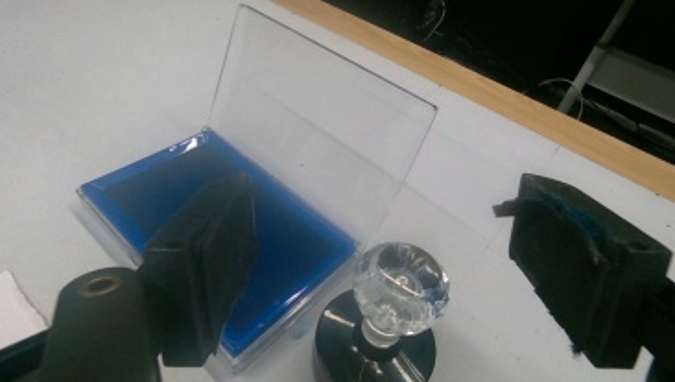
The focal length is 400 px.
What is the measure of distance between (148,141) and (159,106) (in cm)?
4.2

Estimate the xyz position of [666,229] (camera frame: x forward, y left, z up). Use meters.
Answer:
(0.275, -0.234, -0.028)

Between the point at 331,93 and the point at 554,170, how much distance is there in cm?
20.2

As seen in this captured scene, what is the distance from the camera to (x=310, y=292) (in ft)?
0.64

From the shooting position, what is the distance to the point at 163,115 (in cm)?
29.9

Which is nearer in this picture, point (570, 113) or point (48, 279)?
point (48, 279)

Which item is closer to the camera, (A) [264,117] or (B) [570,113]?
(A) [264,117]

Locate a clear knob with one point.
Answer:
(395, 286)

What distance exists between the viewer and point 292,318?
0.624 feet

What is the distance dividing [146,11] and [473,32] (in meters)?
1.72

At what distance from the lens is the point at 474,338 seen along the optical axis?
0.660ft

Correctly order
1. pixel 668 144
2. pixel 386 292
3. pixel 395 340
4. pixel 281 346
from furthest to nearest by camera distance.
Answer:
pixel 668 144
pixel 281 346
pixel 395 340
pixel 386 292

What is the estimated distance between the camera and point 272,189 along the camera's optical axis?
0.24m

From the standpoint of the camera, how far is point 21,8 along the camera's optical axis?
1.264ft

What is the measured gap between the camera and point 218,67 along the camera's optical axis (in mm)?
358

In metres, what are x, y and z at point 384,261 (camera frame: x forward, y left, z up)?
(0.140, -0.017, -0.024)

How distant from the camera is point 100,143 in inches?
10.66

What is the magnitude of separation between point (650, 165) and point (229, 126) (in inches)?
14.83
